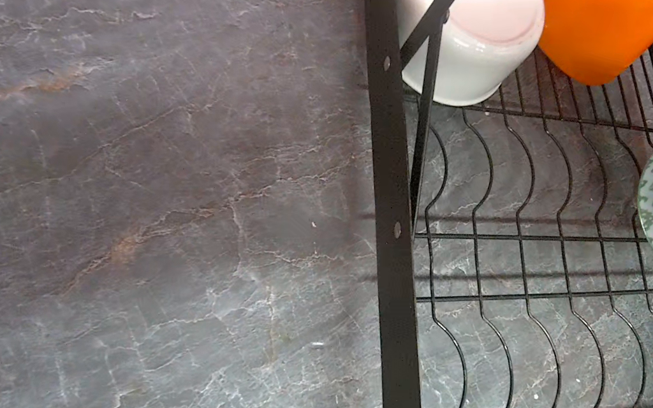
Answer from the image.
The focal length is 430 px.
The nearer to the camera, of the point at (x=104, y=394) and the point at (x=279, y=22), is the point at (x=104, y=394).
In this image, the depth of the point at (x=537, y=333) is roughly 294 millimeters.
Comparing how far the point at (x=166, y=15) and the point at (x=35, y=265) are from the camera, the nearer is the point at (x=35, y=265).
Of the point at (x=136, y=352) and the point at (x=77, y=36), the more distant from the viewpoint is the point at (x=77, y=36).
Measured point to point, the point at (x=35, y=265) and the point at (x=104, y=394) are 73 millimeters apart.
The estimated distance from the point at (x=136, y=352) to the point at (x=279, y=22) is 220 millimeters.
